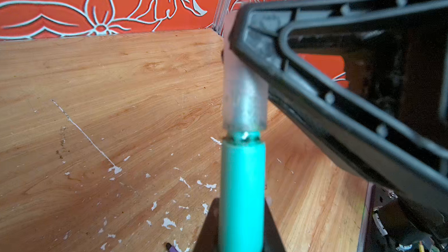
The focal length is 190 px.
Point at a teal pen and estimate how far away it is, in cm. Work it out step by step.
Location: (246, 88)
Endpoints: (221, 156), (265, 157)
Apparent size = sqrt((265 - 221)**2 + (157 - 156)**2) = 44 px
Actual size ~ 1.4 cm
Distance = focal length * actual size / apparent size = 190 * 1.4 / 44 = 6.0 cm
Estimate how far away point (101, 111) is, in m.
0.35
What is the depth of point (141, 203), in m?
0.26
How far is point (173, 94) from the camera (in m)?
0.44
